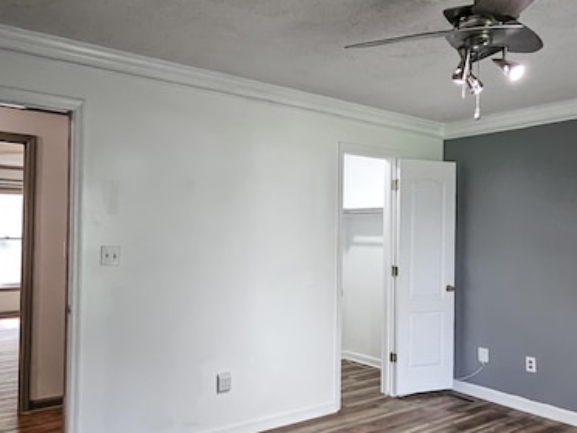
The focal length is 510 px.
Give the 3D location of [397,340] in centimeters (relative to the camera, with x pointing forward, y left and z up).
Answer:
(439, -91, -105)

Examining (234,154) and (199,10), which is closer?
(199,10)

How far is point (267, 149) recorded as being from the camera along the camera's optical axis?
359cm

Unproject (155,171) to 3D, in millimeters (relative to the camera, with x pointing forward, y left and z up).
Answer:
(3043, 803, 270)

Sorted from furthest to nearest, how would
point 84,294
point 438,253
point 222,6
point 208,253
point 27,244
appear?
point 438,253 > point 27,244 > point 208,253 > point 84,294 > point 222,6

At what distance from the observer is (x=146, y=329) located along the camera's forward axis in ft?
9.81

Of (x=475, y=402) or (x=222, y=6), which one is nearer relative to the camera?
(x=222, y=6)

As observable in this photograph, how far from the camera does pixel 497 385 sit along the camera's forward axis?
4422 millimetres

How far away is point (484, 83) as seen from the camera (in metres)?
3.52

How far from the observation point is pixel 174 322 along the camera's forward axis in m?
3.11

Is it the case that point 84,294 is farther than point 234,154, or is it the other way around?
point 234,154

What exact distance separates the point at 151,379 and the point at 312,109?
2.19 meters

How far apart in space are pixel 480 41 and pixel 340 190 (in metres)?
2.03

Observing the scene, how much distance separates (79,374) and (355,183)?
3.75 m

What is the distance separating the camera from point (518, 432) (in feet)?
12.3

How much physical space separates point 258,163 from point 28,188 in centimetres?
191

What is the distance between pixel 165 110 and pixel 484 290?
3.10 m

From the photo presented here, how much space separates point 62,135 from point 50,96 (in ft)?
4.90

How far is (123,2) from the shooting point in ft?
7.37

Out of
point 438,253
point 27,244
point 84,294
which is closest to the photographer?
point 84,294

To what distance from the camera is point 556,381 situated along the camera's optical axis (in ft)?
13.4

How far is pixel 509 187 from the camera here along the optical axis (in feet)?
14.6

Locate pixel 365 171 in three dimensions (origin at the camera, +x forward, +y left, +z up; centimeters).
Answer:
(565, -81, 48)
